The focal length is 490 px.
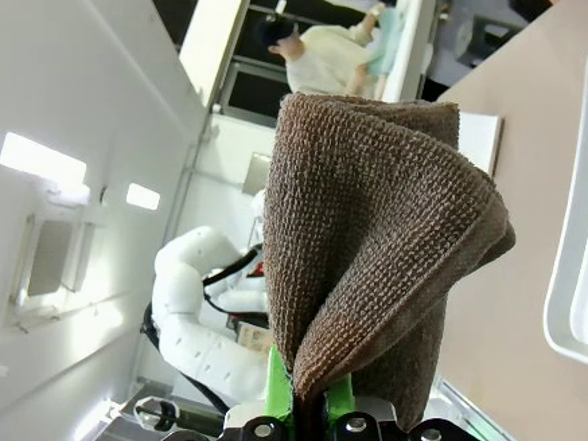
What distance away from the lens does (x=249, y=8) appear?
19.602ft

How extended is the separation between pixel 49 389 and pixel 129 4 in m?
2.986

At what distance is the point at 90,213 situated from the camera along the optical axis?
356.1 centimetres

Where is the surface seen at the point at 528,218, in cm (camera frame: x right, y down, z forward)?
(30.8, -0.3, 60.0)

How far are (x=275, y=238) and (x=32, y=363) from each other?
11.825ft

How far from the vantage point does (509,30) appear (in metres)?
2.499

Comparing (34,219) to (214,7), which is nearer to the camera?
(34,219)

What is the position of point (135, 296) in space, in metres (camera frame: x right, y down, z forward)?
(-1.711, 0.818, 5.092)

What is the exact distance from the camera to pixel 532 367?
1.621 feet

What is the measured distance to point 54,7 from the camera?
2.281 m

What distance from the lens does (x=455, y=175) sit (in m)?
0.113

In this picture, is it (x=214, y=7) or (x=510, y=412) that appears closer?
(x=510, y=412)

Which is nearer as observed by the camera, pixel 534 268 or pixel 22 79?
pixel 534 268

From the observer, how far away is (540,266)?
542 mm

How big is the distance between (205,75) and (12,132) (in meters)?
3.712

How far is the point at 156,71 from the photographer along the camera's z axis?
4088 millimetres

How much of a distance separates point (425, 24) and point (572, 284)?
1.782 metres
